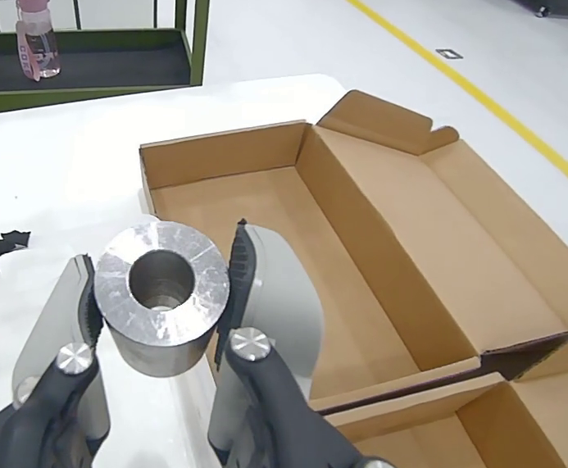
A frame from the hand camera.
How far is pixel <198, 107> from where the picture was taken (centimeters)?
59.8 centimeters.

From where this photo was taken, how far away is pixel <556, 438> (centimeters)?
30.4 centimeters.

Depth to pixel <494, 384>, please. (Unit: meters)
0.322 meters.

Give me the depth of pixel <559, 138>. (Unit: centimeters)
194.6 centimeters.

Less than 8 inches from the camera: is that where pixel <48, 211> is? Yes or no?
No.

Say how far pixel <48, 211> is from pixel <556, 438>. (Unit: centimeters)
51.6 centimeters.

